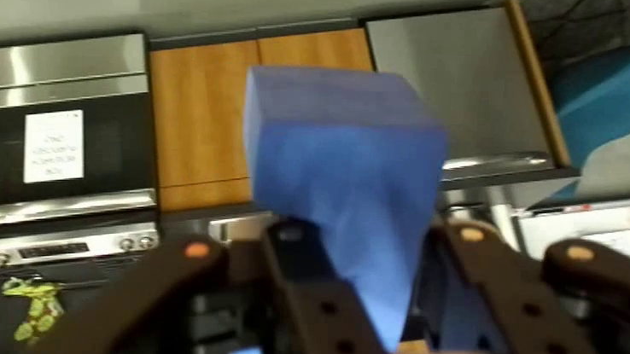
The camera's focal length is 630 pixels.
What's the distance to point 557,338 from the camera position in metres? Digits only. 0.10
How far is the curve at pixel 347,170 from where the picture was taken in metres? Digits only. 0.12
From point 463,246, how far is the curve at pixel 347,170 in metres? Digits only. 0.03
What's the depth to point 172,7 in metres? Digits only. 2.28
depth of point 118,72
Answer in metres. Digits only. 2.39
